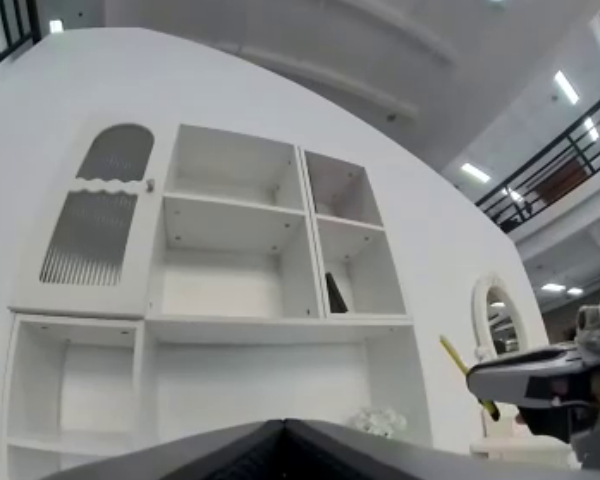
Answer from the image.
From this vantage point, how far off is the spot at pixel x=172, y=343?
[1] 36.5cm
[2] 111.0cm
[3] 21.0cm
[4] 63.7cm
4
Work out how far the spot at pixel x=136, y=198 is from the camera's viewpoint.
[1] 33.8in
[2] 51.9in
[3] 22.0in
3
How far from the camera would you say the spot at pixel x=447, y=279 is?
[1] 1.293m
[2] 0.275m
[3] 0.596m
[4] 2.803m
1
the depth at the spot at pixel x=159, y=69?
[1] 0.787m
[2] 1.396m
2
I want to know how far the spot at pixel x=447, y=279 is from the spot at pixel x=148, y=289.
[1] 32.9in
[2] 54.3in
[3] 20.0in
2
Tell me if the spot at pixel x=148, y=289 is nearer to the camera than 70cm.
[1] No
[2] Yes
2
